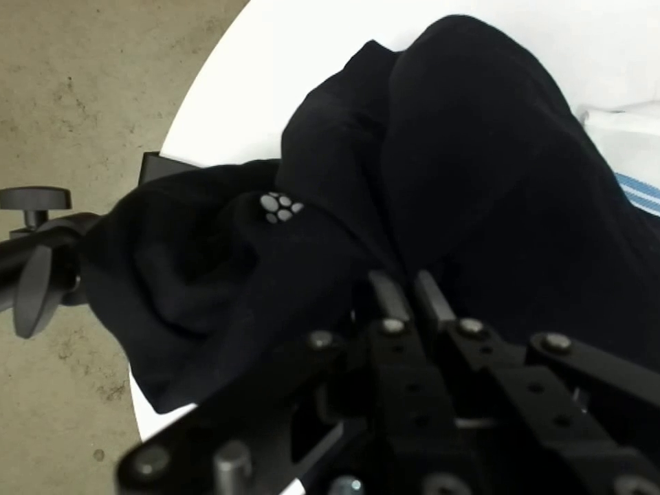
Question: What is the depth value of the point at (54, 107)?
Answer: Maybe 1.13 metres.

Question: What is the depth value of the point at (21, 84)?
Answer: Maybe 1.13 metres.

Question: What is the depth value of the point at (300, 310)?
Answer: Maybe 0.17 metres.

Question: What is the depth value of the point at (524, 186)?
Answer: Maybe 0.18 metres.

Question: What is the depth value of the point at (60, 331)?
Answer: Maybe 1.26 metres.

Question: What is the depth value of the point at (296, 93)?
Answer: Maybe 0.42 metres.

